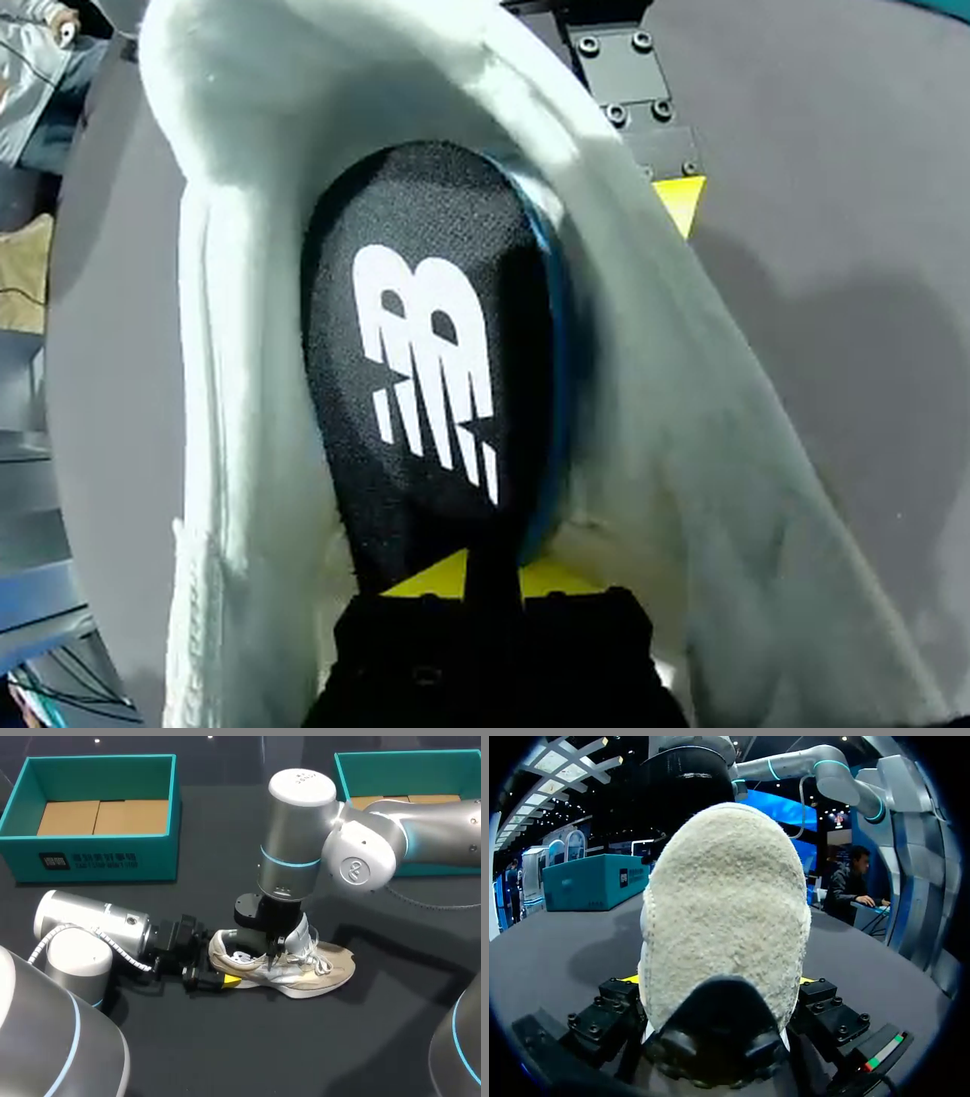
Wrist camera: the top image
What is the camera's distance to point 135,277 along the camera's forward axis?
0.19 metres

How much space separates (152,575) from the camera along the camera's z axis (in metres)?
0.17

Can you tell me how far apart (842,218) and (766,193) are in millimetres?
33

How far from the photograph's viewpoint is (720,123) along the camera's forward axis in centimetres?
12.6

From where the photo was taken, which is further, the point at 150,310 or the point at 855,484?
the point at 150,310

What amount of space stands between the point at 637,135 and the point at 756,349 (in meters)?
0.08

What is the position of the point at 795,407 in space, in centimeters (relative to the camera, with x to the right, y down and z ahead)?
(9.8, 1.2, 11.4)

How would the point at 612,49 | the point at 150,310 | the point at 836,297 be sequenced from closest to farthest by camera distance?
1. the point at 612,49
2. the point at 836,297
3. the point at 150,310

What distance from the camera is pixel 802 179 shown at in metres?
0.12

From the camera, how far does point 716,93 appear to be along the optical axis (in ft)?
0.41

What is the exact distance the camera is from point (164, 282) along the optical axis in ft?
0.60

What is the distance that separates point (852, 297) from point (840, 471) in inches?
2.33

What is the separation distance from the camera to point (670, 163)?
86 mm

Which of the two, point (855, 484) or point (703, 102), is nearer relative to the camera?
point (855, 484)

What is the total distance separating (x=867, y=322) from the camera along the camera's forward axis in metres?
0.11

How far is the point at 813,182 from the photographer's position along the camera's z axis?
116 millimetres

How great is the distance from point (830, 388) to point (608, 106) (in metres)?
0.11

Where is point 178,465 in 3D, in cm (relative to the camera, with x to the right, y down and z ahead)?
(-14.7, 4.6, 16.9)

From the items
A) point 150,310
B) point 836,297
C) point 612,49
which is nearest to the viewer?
point 612,49

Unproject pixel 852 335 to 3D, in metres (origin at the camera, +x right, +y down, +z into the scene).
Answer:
(0.123, -0.012, 0.110)

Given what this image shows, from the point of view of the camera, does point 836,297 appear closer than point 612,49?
No

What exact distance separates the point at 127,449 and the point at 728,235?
29.7 centimetres
